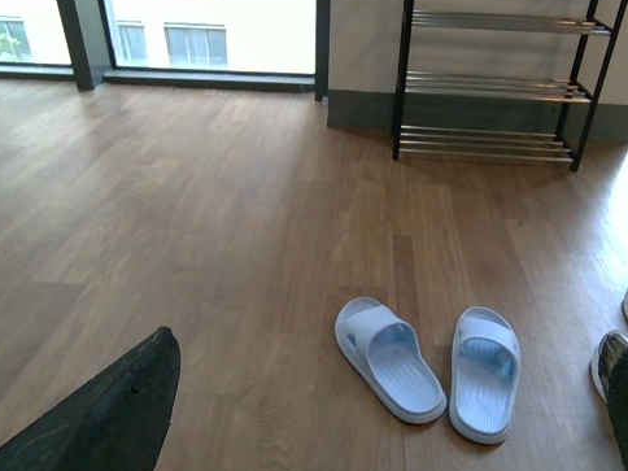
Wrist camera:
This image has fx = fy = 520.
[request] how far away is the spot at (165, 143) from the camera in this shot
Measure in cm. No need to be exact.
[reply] It's roughly 150 centimetres from the lens.
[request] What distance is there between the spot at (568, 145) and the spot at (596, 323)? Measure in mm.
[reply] I'd say 824 millimetres.
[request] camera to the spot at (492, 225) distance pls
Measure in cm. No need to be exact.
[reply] About 110 centimetres.
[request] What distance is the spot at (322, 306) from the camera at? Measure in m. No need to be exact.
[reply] About 0.87 metres from the camera.
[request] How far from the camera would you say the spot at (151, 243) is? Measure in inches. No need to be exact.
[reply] It's roughly 41 inches from the lens.
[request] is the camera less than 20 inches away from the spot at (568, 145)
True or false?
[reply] False.
